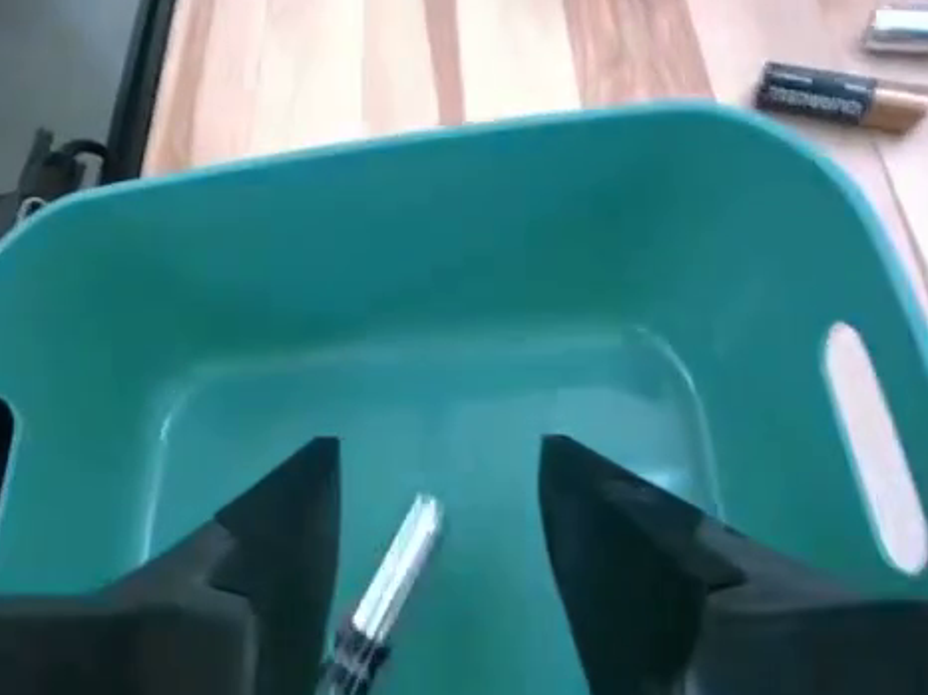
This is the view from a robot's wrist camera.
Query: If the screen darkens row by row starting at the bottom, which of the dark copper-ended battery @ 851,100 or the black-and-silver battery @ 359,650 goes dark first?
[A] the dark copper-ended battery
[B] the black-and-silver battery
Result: [B]
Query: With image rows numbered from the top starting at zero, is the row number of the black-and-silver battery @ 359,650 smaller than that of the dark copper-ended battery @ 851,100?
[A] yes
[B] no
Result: [B]
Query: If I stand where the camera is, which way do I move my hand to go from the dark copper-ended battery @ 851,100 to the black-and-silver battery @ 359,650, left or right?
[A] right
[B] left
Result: [B]
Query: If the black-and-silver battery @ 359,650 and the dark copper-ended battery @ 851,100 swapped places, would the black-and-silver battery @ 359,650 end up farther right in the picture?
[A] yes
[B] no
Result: [A]
